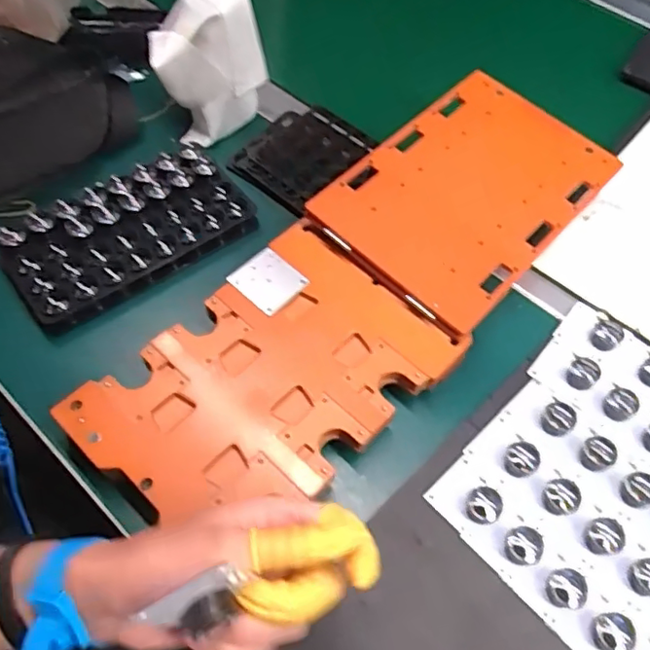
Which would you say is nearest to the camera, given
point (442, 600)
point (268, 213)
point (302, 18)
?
point (442, 600)

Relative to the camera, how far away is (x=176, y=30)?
0.50 meters

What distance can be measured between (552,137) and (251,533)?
1.350ft

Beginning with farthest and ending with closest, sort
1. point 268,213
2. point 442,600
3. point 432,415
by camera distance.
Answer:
point 268,213
point 432,415
point 442,600

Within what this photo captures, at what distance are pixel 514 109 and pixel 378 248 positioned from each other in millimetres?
193

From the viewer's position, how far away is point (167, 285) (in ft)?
1.59

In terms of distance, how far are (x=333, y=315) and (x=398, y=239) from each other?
0.08 meters

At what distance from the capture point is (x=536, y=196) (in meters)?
0.48

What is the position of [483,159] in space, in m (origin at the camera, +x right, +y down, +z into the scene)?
(0.133, -0.140, 0.491)

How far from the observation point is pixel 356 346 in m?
0.42

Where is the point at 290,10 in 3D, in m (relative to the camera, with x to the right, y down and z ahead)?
(-0.057, -0.523, 0.968)

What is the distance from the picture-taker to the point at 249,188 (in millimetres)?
536

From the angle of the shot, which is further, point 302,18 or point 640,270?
point 302,18

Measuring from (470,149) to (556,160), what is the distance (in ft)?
0.23

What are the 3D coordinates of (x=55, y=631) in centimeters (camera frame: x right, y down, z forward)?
(-13.0, 14.7, 28.1)

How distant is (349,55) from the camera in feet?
3.42

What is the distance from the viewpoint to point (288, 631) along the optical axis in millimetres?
274

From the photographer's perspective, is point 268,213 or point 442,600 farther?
point 268,213

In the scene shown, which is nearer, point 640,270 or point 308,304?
point 308,304

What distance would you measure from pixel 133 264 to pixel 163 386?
0.12m

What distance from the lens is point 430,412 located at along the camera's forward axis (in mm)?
431

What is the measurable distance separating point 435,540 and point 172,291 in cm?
28.1

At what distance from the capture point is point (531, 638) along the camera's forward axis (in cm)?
35.6
